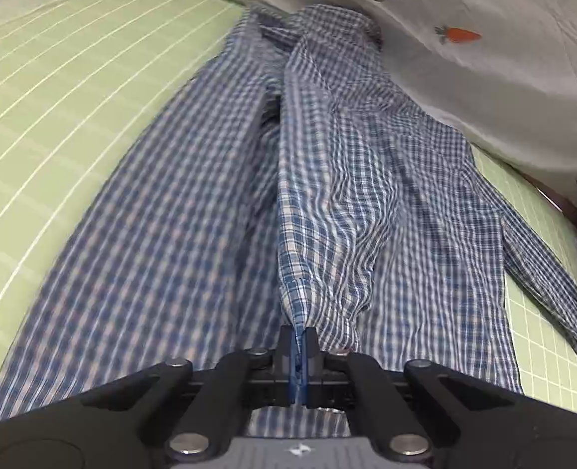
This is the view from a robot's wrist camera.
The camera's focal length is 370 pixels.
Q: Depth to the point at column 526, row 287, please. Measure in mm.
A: ~416 mm
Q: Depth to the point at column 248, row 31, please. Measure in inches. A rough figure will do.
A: ~16 in
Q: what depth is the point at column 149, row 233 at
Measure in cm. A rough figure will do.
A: ~24 cm
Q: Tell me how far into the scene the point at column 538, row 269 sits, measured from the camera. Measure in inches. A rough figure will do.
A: ~19 in
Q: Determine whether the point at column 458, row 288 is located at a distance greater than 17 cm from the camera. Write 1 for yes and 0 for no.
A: 1
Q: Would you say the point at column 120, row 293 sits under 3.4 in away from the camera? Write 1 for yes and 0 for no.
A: 0
